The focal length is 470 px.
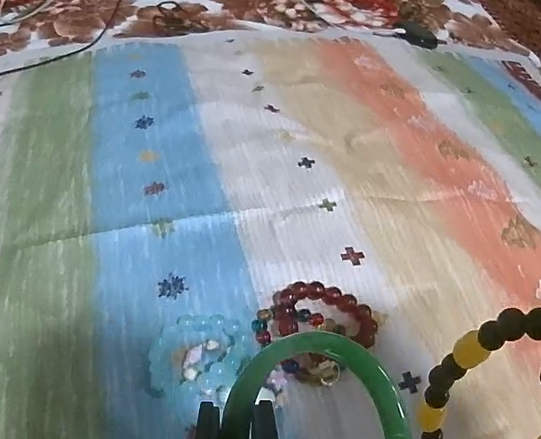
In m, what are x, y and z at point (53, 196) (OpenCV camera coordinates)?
(-0.196, -0.027, 0.397)

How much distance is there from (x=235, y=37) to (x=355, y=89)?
216 mm

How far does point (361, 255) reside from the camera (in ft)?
1.23

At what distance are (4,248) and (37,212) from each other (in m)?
0.05

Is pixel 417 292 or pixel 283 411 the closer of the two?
pixel 283 411

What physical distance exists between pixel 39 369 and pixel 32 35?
2.016 ft

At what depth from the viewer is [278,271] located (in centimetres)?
35.6

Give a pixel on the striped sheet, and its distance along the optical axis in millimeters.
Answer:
(43, 228), 367 millimeters

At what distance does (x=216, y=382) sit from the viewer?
0.932 feet

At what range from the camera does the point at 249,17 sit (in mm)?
750

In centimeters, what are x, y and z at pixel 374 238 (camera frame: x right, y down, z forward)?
(8.8, 1.4, 39.1)

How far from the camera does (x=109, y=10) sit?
0.73 m

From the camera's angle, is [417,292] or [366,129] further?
[366,129]

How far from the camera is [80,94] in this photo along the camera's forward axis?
53.4 centimetres

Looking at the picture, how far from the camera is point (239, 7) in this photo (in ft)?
2.52

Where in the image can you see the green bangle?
[387, 404]

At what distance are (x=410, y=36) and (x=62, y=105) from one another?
60.2 centimetres

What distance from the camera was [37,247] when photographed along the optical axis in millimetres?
351

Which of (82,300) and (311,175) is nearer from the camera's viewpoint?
(82,300)
